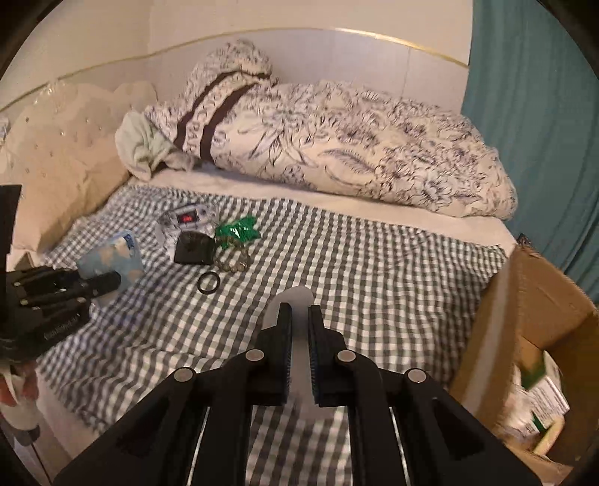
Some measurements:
how much further is pixel x=222, y=251 than pixel x=271, y=412 from the cam
Report lengths in m.
0.181
Need the camera-distance difference: pixel x=269, y=172 minus pixel x=277, y=283. Report lengths in m.
0.173
What's the z-distance of pixel x=404, y=225 from the camera (m)?
0.475
Find the distance between pixel x=228, y=86 and the camera. Report lengths in m.
0.489
i need the depth for pixel x=420, y=221
Report lengths in m.
0.493
